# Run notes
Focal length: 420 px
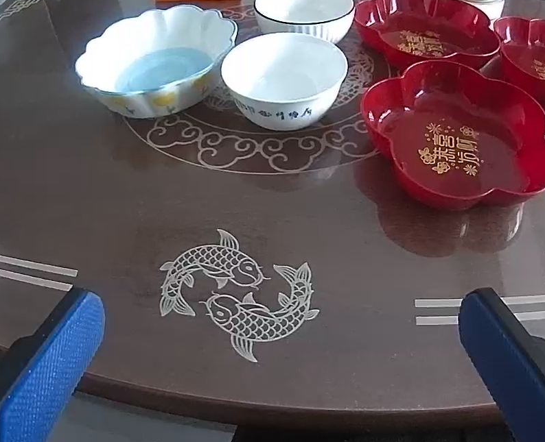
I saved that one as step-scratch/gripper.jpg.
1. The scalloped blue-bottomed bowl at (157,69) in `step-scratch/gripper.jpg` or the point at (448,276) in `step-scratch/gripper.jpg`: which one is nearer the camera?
The point at (448,276) in `step-scratch/gripper.jpg`.
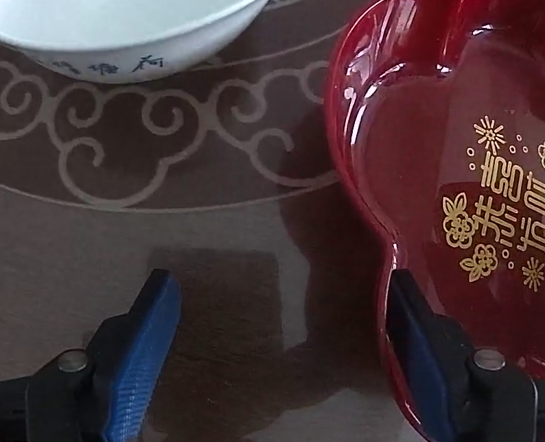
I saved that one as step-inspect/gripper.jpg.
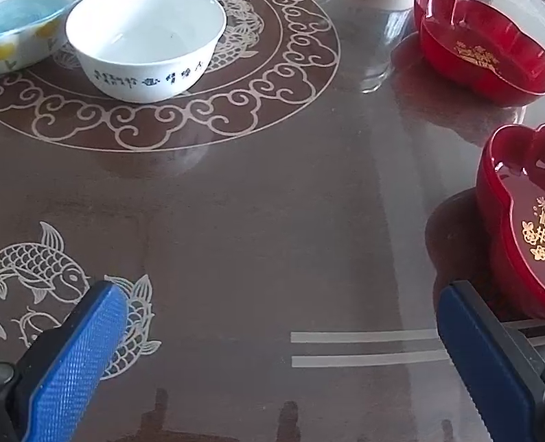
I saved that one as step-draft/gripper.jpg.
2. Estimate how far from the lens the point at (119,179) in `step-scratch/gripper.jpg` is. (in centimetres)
36.4 centimeters.
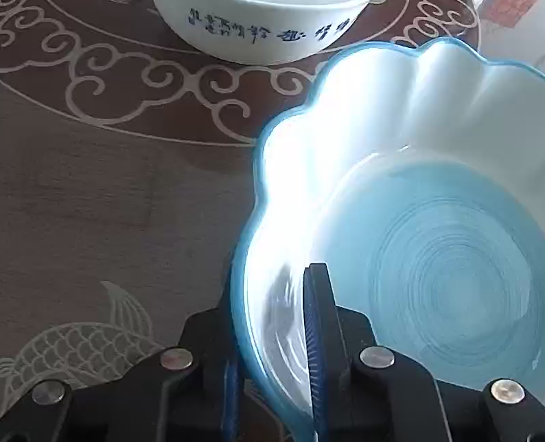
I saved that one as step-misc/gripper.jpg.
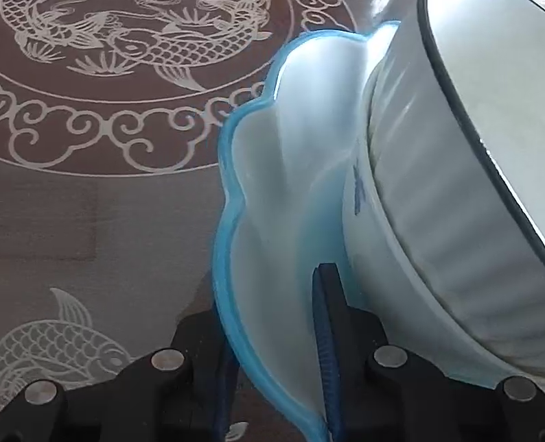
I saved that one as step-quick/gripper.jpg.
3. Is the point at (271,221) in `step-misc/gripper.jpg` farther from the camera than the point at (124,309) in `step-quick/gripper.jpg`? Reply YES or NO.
NO.
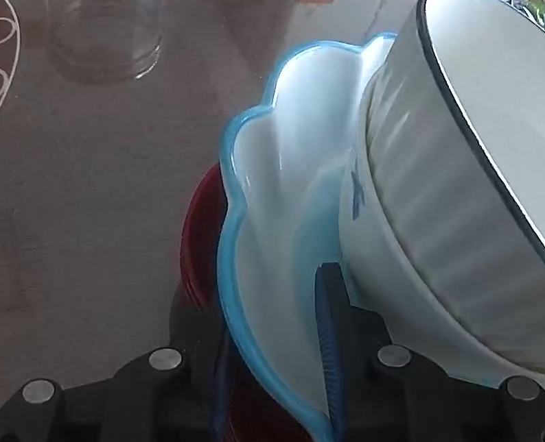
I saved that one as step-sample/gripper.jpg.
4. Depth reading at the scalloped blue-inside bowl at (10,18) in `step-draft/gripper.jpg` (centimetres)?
30.8 centimeters.
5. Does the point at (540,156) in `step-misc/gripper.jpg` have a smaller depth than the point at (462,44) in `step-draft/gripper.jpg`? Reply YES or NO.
YES.
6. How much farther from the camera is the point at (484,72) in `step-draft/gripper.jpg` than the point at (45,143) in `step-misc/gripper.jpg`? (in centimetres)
18.0 centimeters.
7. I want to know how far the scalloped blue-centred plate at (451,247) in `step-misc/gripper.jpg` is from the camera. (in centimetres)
15.5 centimeters.
